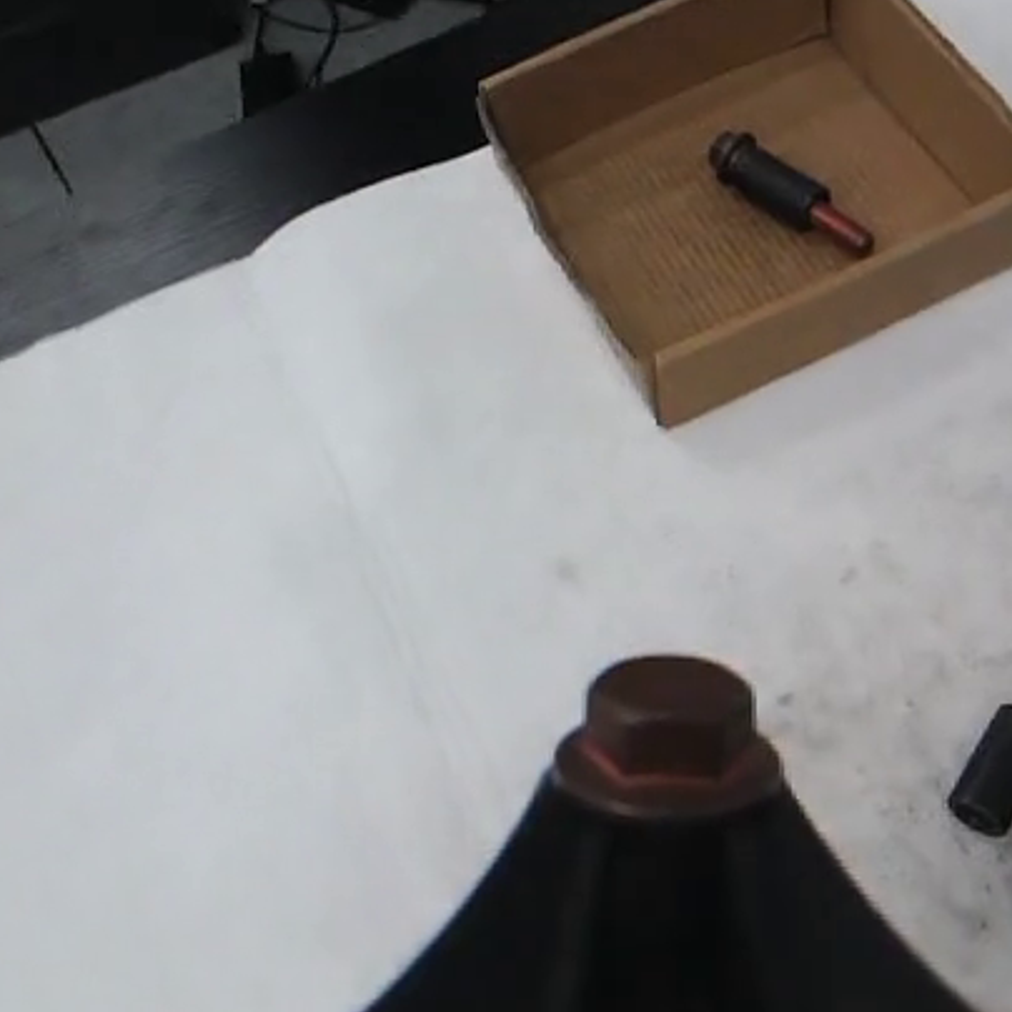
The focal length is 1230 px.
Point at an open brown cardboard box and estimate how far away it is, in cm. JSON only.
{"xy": [865, 299], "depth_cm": 41.8}
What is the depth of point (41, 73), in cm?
159.0
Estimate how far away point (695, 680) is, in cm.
11.3
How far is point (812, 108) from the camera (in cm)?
49.7
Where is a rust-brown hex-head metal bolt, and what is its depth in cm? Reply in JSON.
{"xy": [670, 717], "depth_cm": 10.7}
